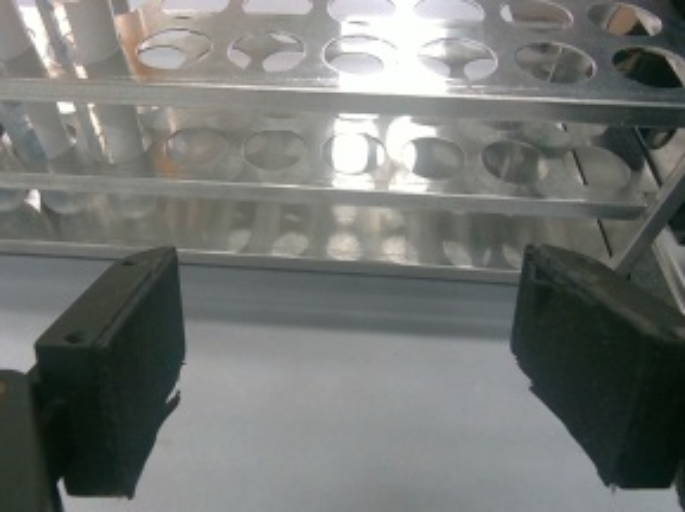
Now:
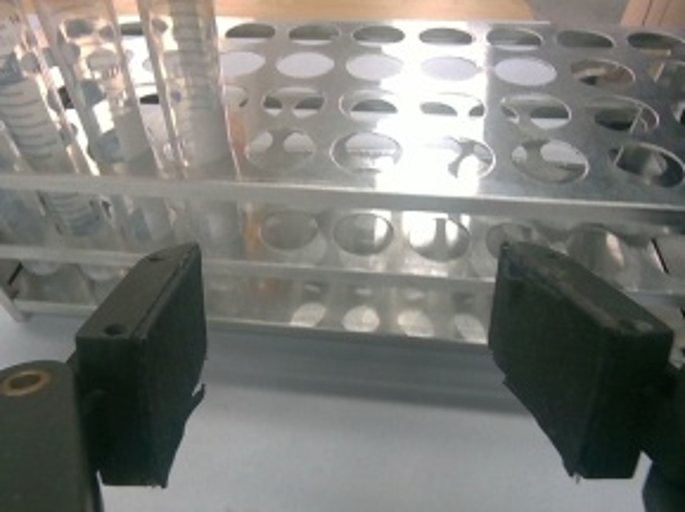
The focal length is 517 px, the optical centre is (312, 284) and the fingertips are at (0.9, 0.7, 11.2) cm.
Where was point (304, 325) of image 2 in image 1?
[228, 251]
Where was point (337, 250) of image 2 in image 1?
[255, 162]
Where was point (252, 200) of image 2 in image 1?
[159, 103]
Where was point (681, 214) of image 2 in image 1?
[588, 107]
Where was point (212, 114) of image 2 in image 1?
[99, 6]
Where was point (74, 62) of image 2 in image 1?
out of view
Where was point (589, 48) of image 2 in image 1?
out of view
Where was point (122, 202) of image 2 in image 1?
[7, 111]
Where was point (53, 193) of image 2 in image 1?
out of view
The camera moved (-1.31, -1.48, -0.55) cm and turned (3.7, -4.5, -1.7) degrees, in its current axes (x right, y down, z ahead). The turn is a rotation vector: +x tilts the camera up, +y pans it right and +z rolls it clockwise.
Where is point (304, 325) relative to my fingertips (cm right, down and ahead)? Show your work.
In image 1: (228, 251)
Lens distortion: small
With the camera's turn undone = (228, 251) rotated by (-3.7, 4.5, 1.7) degrees = (270, 283)
Parallax in y = 283 - 325 = -42 px
Pixels from centre = 283 - 284 = -1 px
Depth = (focal length * move down - pixels from centre * move ahead) / parallax = (517 * (-1.48) - (-1) * (-0.55)) / (-42) = (-765.16 - 0.55) / (-42) = -765.71 / (-42) = 18.2 cm
Right of the camera = (x - centre x) * depth / focal length = (304 - 312) * 18.2 / 517 = -0.3 cm
Down from the camera = (y - centre y) * depth / focal length = (325 - 284) * 18.2 / 517 = 1.4 cm
From the fingertips = (right, down, depth) - fingertips = (-0.3, 1.4, 18.2) - (0.9, 0.7, 11.2) = (-1.2, 0.7, 7.0) cm
Between the fingers? no
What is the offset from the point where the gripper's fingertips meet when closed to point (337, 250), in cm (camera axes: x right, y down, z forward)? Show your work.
In image 1: (255, 162)
Lens distortion: small
With the camera's turn undone = (255, 162) rotated by (-3.7, 4.5, 1.7) degrees = (299, 196)
Parallax in y = 196 - 250 = -54 px
Pixels from centre = 196 - 284 = -88 px
Depth = (focal length * move down - pixels from centre * move ahead) / parallax = (517 * (-1.48) - (-88) * (-0.55)) / (-54) = (-765.16 - 48.4) / (-54) = -813.56 / (-54) = 15.1 cm
Right of the camera = (x - centre x) * depth / focal length = (337 - 312) * 15.1 / 517 = 0.7 cm
Down from the camera = (y - centre y) * depth / focal length = (250 - 284) * 15.1 / 517 = -1.0 cm
From the fingertips = (right, down, depth) - fingertips = (0.7, -1.0, 15.1) - (0.9, 0.7, 11.2) = (-0.2, -1.7, 3.9) cm
Between the fingers? no
